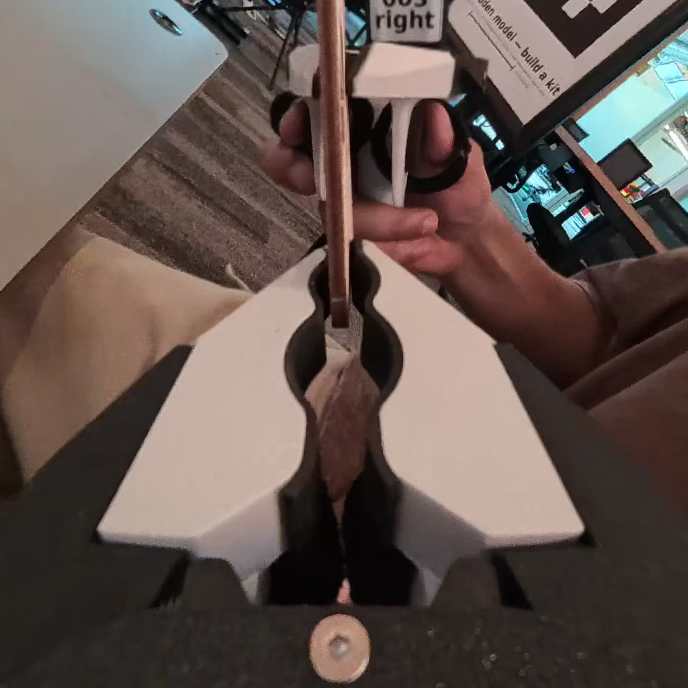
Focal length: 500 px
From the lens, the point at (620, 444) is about 274 millimetres away.
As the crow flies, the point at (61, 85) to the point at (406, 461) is 365 millimetres.
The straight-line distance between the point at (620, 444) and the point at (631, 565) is 241 millimetres.
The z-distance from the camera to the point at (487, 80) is 488 millimetres.
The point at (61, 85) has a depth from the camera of 318 millimetres.
